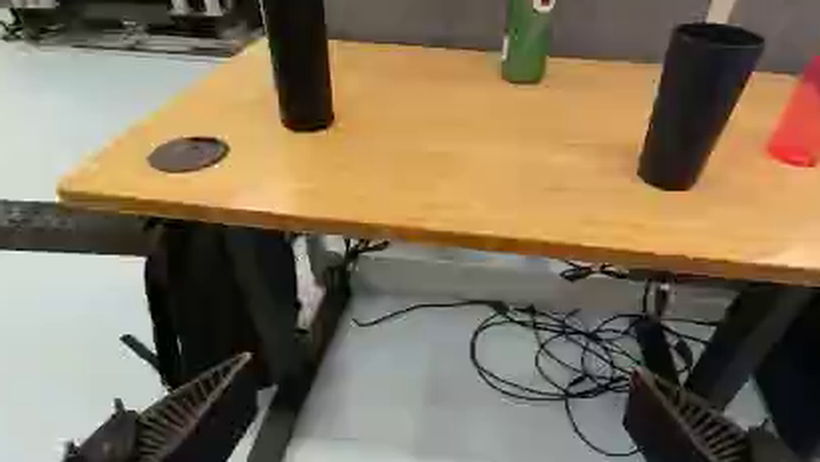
The true width of the black cup at column 711, row 58 is 0.076 meters.
